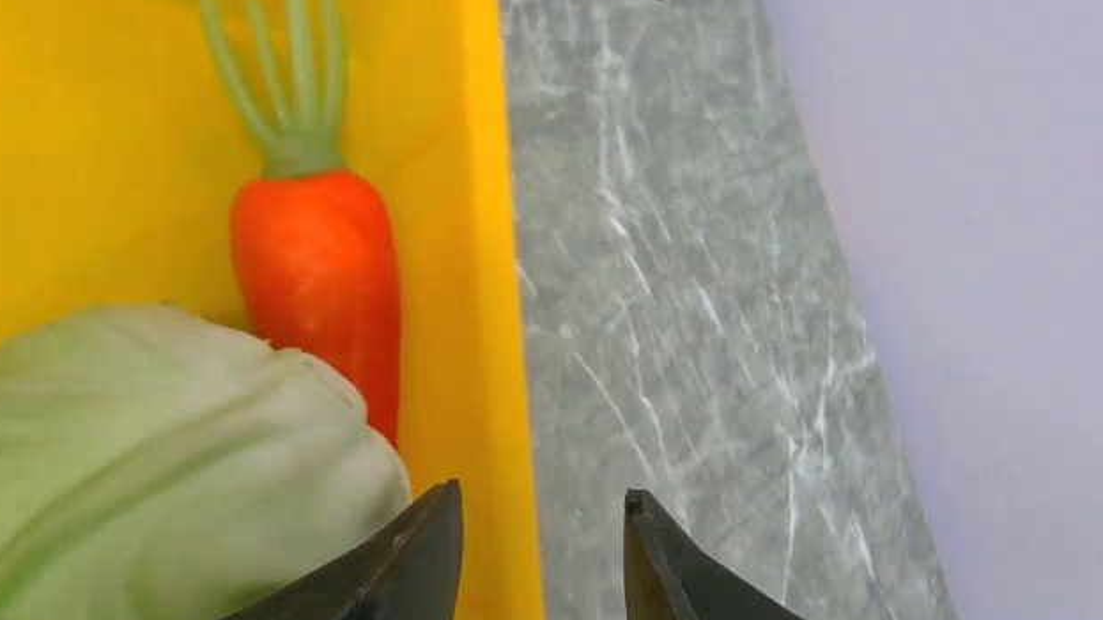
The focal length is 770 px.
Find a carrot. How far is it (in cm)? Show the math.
Pixel: (312, 227)
Opposite edges: (231, 229), (385, 208)
Size in pixels = √((385 - 231)² + (229 - 208)²) = 155 px
True size ≈ 3.9 cm
Distance from the camera = focal length × true size / size in pixels = 770 × 3.9 / 155 = 19.4 cm
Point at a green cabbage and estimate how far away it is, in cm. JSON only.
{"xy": [138, 466], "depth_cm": 11.1}
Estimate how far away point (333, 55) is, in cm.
22.5
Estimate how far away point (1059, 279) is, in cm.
33.3
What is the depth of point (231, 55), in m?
0.22
